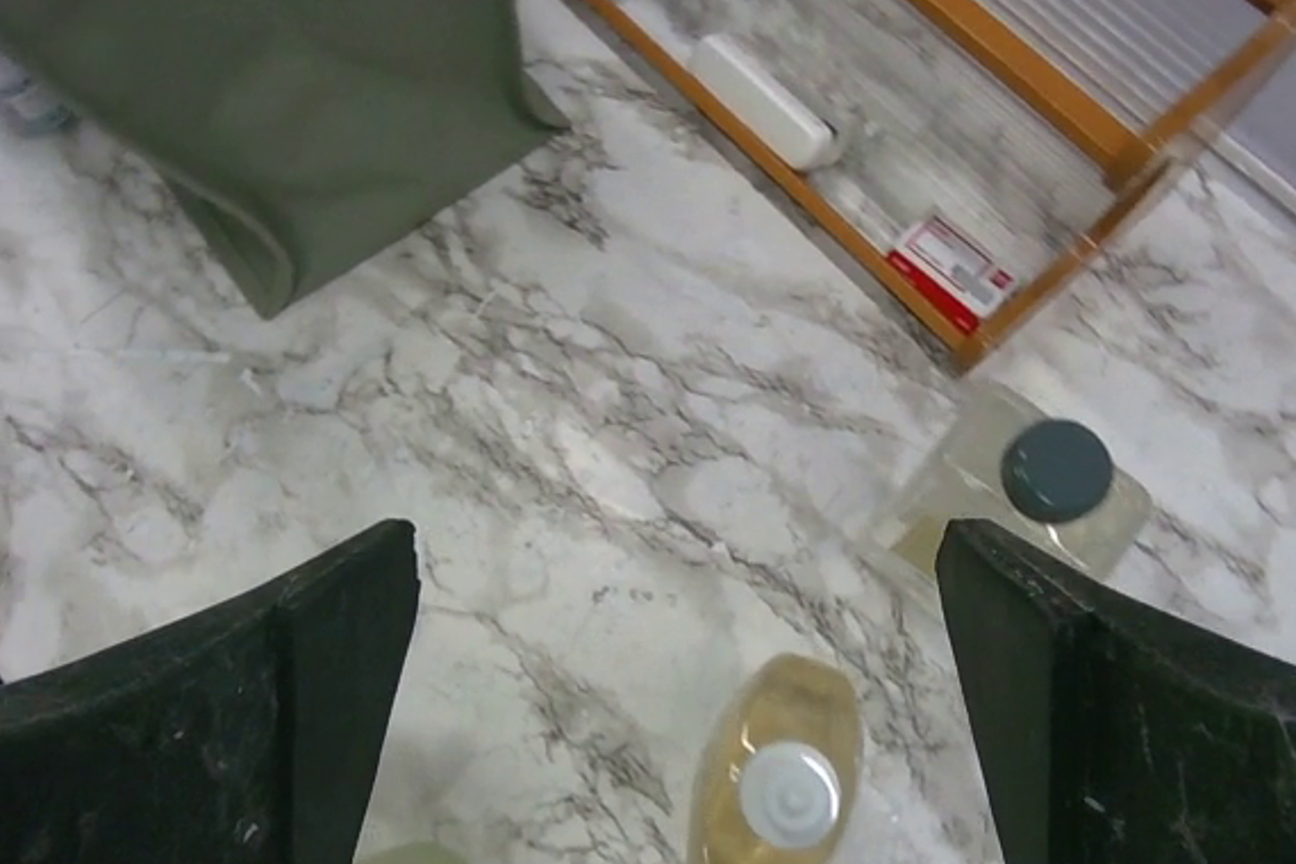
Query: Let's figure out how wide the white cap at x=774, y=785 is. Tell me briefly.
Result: Probably around 30 millimeters.
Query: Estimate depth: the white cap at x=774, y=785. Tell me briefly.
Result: Somewhere near 262 millimeters.
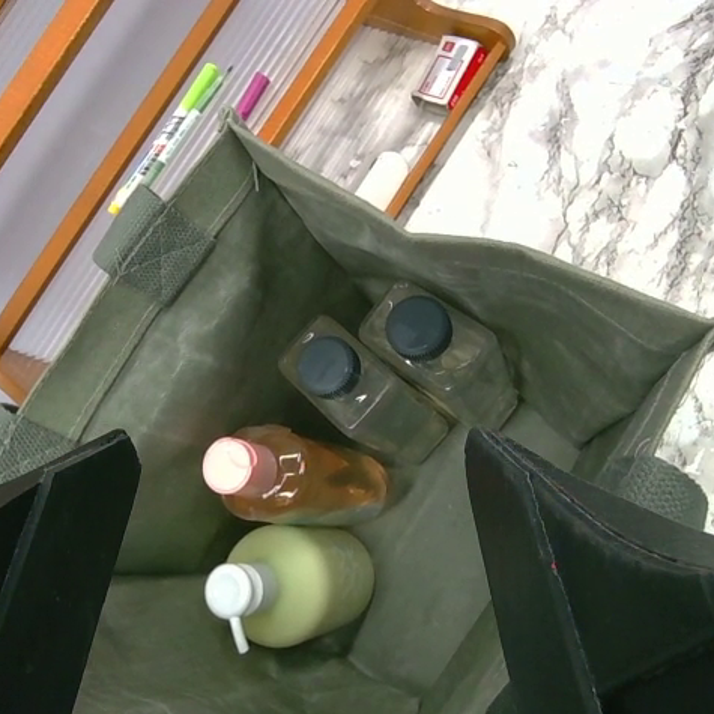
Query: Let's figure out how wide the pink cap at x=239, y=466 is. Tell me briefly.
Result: Probably around 27 millimeters.
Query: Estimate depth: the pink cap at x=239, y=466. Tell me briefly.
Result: Somewhere near 311 millimeters.
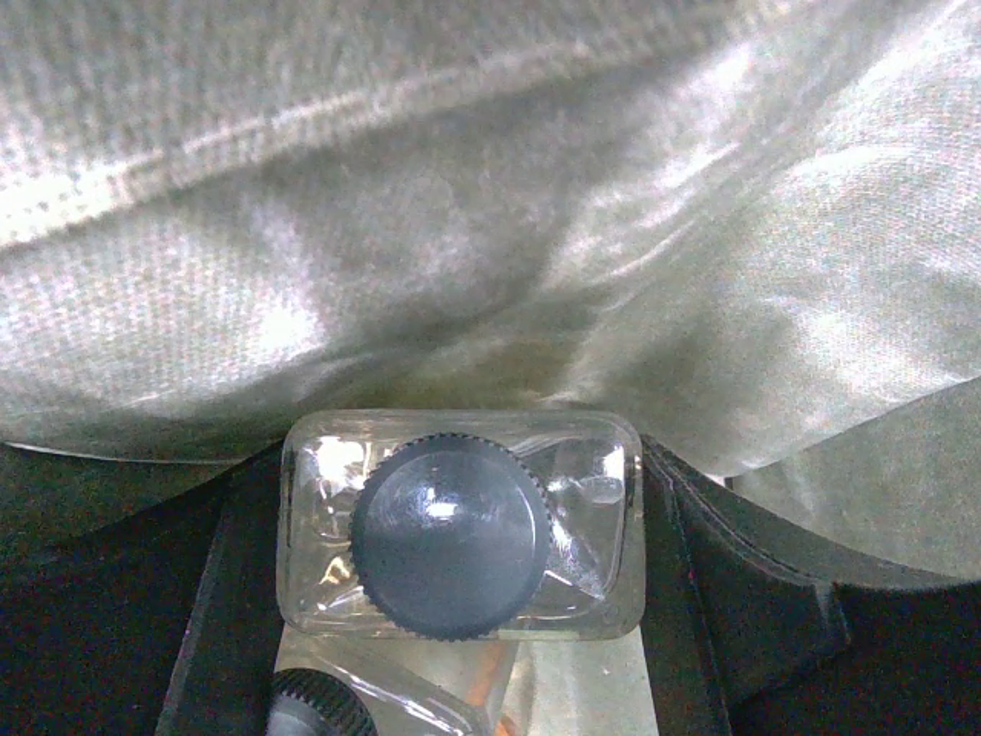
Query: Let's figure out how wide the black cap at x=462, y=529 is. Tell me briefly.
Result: Probably around 31 millimeters.
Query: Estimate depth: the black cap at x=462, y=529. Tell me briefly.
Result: Somewhere near 94 millimeters.
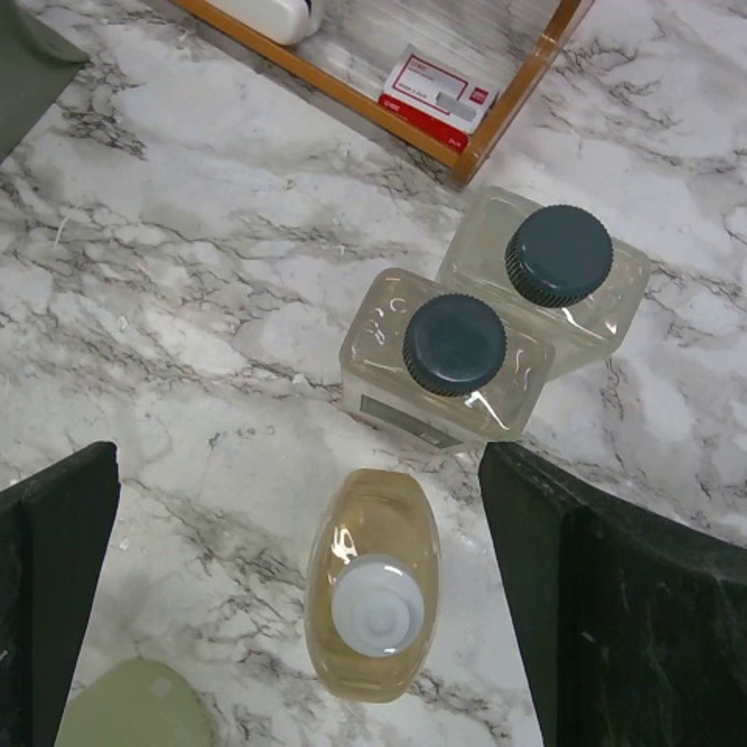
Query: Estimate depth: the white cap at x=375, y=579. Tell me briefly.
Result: Somewhere near 197 millimeters.
